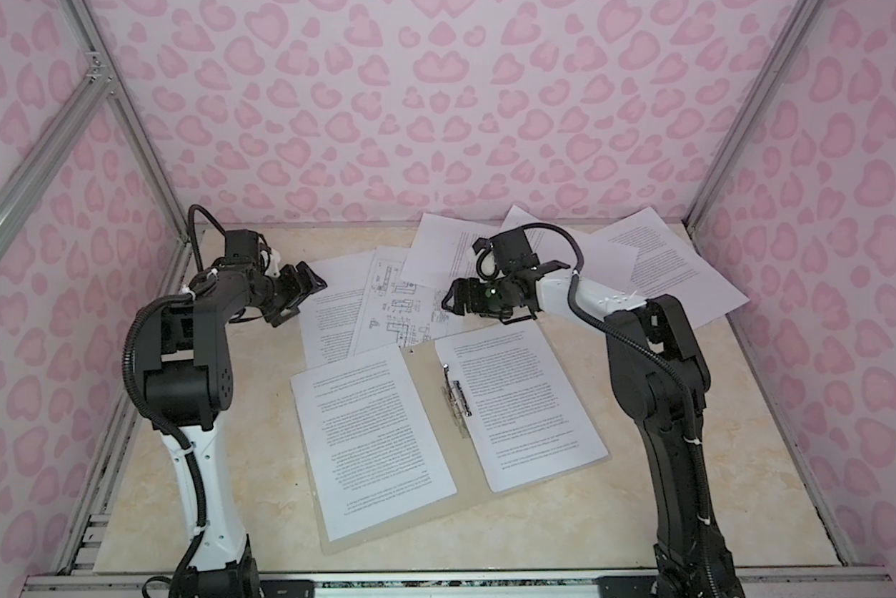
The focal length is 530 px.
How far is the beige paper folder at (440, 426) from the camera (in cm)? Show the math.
Endpoints: (414, 342), (467, 509)
Real size ~ 30.5 cm
Size in pixels = sqrt((467 - 414)**2 + (509 - 342)**2) = 175 px
Distance from the camera = focal length * real size / size in pixels = 530 * 30.5 / 175 = 92.4 cm
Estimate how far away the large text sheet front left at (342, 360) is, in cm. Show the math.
Endpoints: (289, 377), (396, 344)
Real size ~ 20.7 cm
Size in pixels = sqrt((396 - 289)**2 + (377 - 344)**2) = 112 px
Distance from the camera = focal length * real size / size in pixels = 530 * 20.7 / 112 = 98.0 cm
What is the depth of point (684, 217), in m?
1.25
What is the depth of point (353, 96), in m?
1.02
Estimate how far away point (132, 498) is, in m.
0.86
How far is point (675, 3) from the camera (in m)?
0.90
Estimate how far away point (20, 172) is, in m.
0.76
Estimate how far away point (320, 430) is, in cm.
91.8
